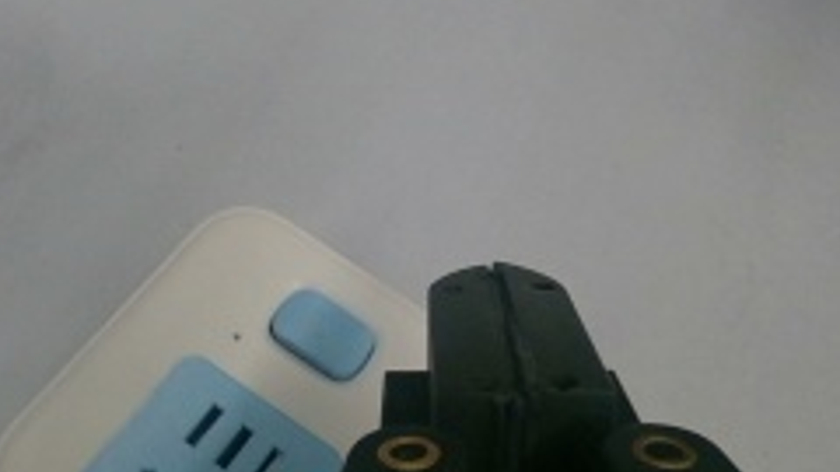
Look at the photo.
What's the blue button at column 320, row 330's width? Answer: 1.2 cm
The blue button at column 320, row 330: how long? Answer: 1.9 cm
